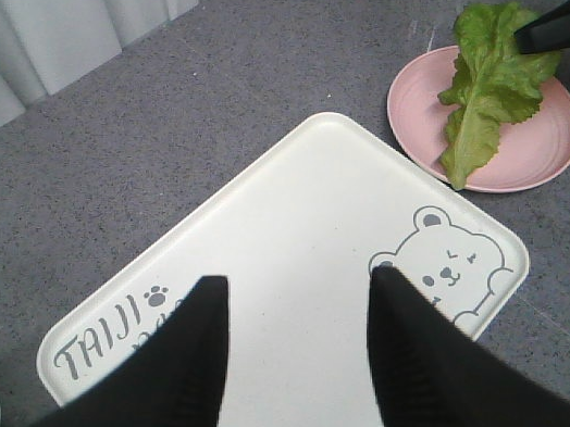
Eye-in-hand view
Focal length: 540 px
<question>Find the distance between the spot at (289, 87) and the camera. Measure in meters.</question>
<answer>0.616</answer>
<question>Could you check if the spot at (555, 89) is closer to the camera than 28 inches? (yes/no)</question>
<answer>yes</answer>
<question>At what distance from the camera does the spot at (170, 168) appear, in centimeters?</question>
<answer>56.8</answer>
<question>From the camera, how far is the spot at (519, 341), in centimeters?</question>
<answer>46.1</answer>
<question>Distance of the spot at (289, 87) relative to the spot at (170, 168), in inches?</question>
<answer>6.6</answer>
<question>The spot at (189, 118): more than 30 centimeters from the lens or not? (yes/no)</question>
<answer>yes</answer>
